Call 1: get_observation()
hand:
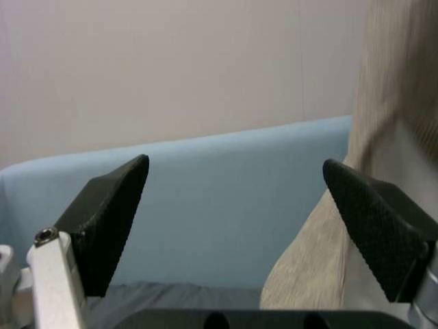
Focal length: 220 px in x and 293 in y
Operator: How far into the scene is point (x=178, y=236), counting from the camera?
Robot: ~741 mm
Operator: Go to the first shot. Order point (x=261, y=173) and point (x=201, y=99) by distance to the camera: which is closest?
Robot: point (x=261, y=173)
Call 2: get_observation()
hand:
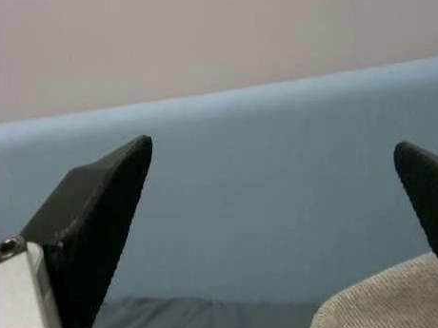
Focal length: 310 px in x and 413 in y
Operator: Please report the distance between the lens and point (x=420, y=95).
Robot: ~585 mm
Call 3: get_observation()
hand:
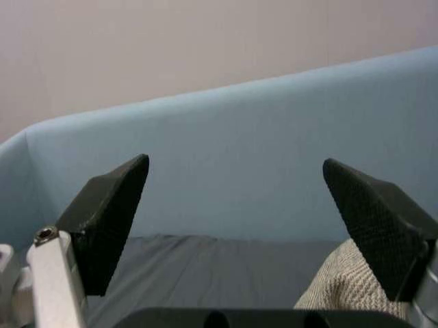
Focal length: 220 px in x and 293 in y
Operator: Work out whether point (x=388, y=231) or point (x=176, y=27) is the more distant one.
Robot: point (x=176, y=27)
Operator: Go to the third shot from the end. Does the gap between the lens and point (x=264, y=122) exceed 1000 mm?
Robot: no
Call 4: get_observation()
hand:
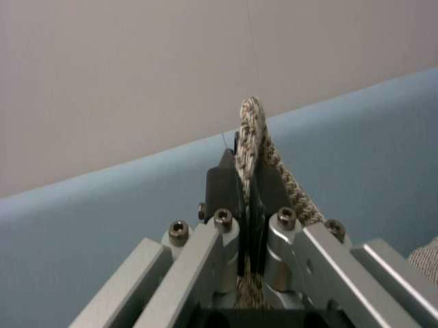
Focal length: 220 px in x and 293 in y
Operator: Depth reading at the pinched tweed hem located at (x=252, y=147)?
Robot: ~125 mm
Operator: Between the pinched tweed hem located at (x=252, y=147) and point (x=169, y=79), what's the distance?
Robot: ~570 mm
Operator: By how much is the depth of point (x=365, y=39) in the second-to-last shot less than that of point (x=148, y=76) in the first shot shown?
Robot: 154 mm
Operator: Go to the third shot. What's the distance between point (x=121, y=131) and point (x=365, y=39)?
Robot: ~741 mm
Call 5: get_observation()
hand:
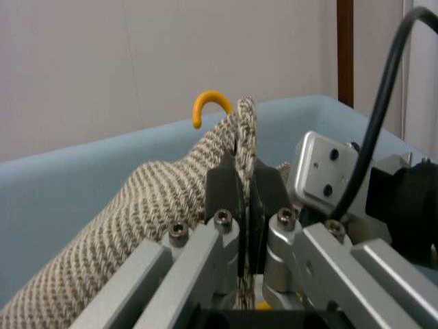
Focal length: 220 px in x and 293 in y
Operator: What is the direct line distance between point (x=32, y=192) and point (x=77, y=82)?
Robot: ~267 mm
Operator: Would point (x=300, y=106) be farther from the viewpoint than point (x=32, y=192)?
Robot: yes
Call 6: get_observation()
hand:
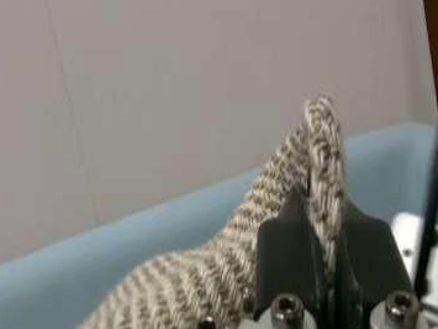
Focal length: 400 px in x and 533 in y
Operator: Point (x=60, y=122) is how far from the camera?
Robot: ~755 mm
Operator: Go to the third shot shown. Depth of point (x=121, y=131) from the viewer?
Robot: ~613 mm
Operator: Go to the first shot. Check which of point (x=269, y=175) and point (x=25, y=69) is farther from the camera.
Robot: point (x=25, y=69)
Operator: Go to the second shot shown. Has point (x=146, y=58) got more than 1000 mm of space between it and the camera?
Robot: no
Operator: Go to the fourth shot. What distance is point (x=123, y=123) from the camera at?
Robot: ~663 mm
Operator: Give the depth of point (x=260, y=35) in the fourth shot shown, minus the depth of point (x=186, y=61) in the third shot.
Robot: -156 mm
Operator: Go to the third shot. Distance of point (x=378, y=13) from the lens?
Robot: ~635 mm
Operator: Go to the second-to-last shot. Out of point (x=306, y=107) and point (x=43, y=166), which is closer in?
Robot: point (x=43, y=166)
